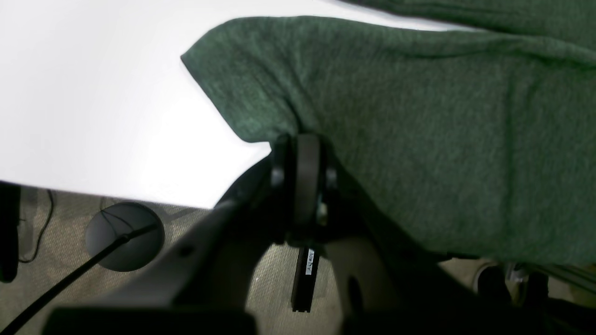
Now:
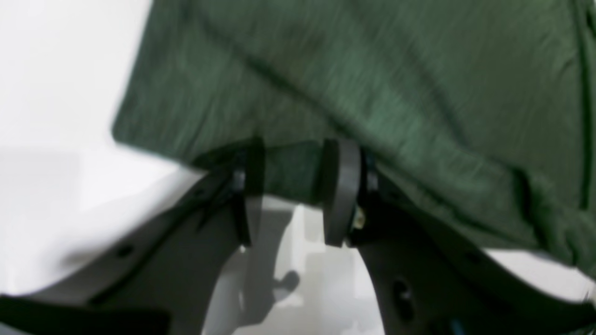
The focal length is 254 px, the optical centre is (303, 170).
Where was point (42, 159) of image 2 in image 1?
out of view
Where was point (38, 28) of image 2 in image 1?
out of view
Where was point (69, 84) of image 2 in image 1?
out of view
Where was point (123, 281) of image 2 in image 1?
on the gripper
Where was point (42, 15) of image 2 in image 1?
out of view
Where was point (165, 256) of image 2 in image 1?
on the gripper
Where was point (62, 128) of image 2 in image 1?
out of view
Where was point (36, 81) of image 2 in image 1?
out of view
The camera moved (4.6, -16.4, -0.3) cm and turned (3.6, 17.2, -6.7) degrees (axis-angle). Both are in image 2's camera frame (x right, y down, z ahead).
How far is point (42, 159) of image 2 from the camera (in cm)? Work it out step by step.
In image 1: out of view, so can't triangulate
Estimated depth ~ 9.2 cm
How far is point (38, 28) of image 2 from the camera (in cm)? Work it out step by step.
In image 1: out of view, so can't triangulate
Estimated depth ~ 9.0 cm
